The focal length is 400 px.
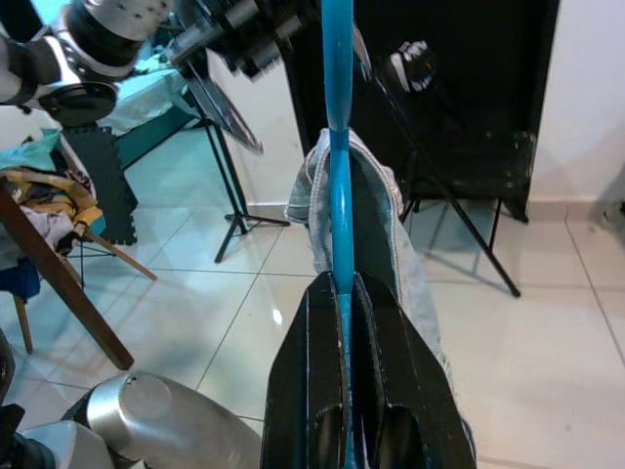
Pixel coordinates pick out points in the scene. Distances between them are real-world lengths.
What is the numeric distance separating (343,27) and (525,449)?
40.54 inches

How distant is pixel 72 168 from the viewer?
1.14 meters

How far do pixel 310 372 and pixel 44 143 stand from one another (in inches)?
51.69

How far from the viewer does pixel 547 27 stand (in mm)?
1041

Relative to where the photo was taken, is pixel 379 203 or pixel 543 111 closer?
pixel 379 203

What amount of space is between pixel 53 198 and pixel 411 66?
1.03 m

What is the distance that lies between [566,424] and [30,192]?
1.41 metres

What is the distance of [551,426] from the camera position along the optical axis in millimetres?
869

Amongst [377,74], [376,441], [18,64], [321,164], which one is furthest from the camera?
[377,74]

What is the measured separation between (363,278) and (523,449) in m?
0.99

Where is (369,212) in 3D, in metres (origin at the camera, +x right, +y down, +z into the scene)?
(0.019, -0.005, 0.130)

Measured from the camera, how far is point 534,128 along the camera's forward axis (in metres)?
1.18

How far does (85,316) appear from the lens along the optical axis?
106.9cm

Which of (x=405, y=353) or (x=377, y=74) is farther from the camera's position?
(x=377, y=74)

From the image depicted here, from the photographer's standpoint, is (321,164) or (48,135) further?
(48,135)

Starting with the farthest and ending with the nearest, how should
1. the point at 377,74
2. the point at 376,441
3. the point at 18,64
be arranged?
the point at 377,74
the point at 18,64
the point at 376,441

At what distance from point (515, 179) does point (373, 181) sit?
1.02 m

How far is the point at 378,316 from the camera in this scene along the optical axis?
81mm

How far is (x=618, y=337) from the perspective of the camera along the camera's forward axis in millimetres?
979

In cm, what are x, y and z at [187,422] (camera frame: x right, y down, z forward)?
(-11.9, 18.7, 37.9)

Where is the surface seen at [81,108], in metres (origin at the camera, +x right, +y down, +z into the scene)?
(-0.205, -0.107, 0.352)

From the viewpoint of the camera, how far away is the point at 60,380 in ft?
3.91

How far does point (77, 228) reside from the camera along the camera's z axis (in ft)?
3.68
